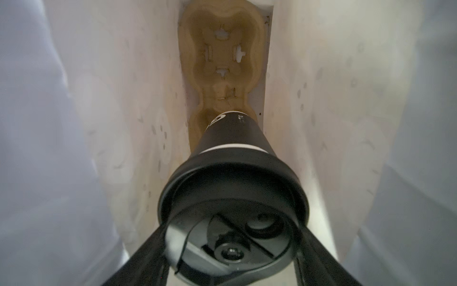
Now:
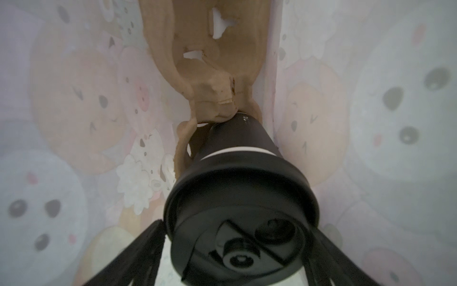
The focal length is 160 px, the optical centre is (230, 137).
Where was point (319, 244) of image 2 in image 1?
on the gripper
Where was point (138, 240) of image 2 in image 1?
on the gripper
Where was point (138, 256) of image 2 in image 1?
on the gripper
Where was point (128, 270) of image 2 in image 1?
on the gripper
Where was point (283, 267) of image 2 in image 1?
on the gripper
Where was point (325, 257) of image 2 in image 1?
on the gripper
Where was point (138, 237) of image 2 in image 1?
on the gripper
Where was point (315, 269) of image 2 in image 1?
on the gripper
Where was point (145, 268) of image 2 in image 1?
on the gripper
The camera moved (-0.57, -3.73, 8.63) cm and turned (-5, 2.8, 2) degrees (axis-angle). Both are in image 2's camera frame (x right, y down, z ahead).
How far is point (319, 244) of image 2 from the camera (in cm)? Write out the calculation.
Match in image 1: it moves with the camera, so can't triangulate
Depth ≈ 7.1 cm
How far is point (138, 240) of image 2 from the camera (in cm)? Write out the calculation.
Match in image 1: it moves with the camera, so can't triangulate
Depth ≈ 8.0 cm
